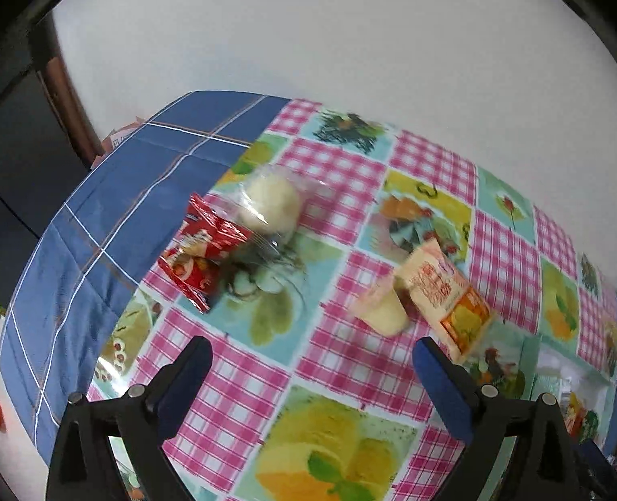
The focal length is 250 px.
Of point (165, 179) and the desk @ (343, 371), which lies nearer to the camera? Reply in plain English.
When point (165, 179) and the desk @ (343, 371) are compared by distance to the camera, the closer is the desk @ (343, 371).
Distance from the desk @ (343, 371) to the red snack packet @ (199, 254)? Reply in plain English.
Going straight from the red snack packet @ (199, 254) to the desk @ (343, 371) covers 145 mm.
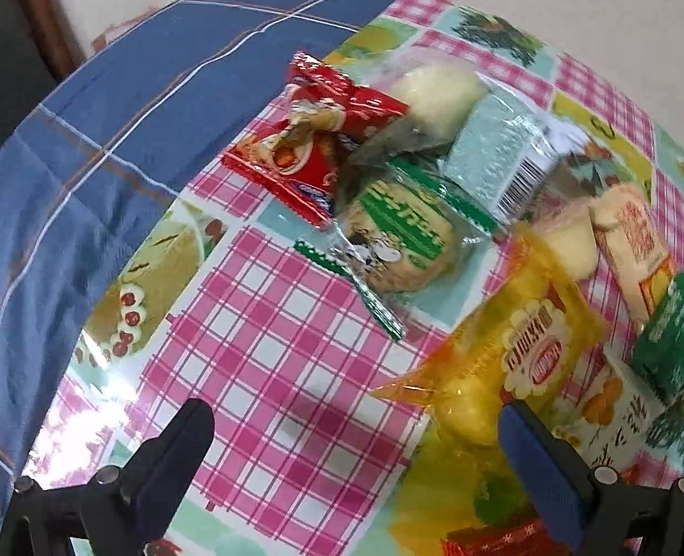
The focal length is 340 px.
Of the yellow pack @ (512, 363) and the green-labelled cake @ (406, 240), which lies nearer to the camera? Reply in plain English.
When the yellow pack @ (512, 363) and the green-labelled cake @ (406, 240) are compared by distance to the camera, the closer is the yellow pack.
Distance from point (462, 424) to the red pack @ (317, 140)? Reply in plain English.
Going straight from the red pack @ (317, 140) to point (462, 424) covers 140 mm.
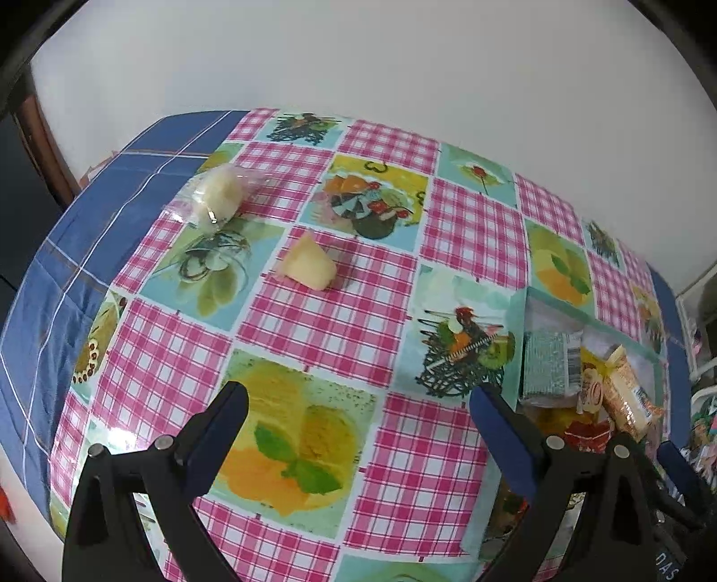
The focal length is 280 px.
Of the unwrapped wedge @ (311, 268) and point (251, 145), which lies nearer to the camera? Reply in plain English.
When the unwrapped wedge @ (311, 268) and point (251, 145) are compared by distance to the camera, the closer is the unwrapped wedge @ (311, 268).
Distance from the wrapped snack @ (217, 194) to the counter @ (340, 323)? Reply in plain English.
Going straight from the counter @ (340, 323) to the wrapped snack @ (217, 194) covers 160 mm.
